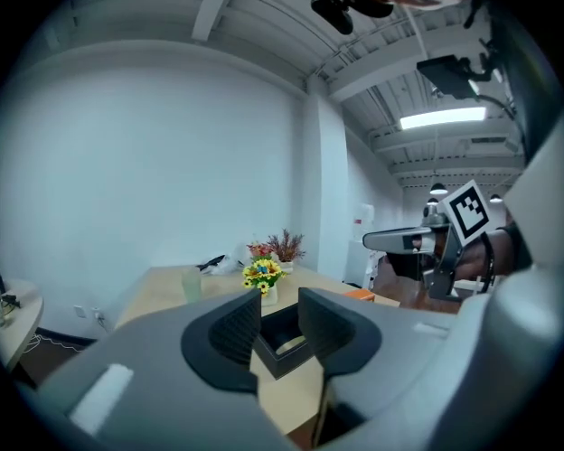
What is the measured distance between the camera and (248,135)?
103.7 centimetres

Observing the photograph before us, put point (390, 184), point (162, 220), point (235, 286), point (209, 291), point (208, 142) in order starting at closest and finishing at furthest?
point (209, 291) < point (235, 286) < point (162, 220) < point (208, 142) < point (390, 184)

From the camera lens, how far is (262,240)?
1.185 meters

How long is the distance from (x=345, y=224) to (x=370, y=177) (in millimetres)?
2049

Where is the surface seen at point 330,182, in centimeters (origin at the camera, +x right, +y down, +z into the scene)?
(50.7, -45.4, 134.8)

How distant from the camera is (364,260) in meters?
1.569

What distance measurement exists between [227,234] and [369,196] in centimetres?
298.5

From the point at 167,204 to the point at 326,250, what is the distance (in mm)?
1428

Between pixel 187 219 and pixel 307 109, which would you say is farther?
pixel 307 109

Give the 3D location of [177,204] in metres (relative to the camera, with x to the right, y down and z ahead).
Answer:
(-0.711, -0.142, 0.787)

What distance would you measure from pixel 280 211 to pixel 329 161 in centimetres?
76.1

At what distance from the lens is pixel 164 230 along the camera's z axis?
745mm

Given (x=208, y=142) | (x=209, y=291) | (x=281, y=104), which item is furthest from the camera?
(x=281, y=104)

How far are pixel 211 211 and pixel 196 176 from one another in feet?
0.909

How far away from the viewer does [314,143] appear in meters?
1.313

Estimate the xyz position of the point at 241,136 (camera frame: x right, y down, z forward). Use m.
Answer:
(-0.337, -0.751, 1.005)

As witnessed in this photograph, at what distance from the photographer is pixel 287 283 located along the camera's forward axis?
0.712 m

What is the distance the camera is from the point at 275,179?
4.041ft

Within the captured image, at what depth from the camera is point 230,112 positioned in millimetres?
920

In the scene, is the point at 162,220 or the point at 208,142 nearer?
the point at 162,220

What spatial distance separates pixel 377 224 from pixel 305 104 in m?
3.089

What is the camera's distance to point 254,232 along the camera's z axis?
1.137 metres

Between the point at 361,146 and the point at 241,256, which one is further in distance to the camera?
the point at 361,146
